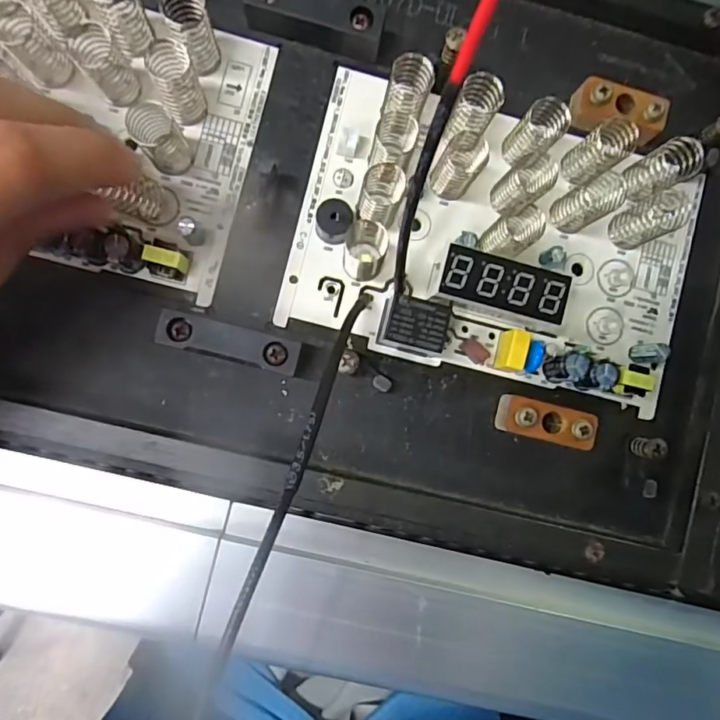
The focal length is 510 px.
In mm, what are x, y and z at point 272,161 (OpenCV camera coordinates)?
(-30, -67, 172)

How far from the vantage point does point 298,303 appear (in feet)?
0.56

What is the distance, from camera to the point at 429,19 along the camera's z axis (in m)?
0.18

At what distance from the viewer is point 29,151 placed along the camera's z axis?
10.5 centimetres

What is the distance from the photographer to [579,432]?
16.4 centimetres

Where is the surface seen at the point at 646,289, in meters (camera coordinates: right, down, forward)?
(0.102, -0.025, 0.181)

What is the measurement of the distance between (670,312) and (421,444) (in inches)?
3.96

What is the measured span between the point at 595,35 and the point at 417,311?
0.12 meters

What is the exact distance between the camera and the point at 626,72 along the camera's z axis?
0.18 meters

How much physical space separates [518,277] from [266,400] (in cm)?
9.0

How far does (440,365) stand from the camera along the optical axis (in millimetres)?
174

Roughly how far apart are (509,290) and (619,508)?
0.09m

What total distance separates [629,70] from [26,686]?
1.19 meters

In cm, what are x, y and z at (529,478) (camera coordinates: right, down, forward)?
(5.9, 4.1, 17.7)

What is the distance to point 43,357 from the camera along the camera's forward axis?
16.5cm

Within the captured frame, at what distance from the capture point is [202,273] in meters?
0.17

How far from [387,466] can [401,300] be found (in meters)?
0.06

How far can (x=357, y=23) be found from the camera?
0.540 ft
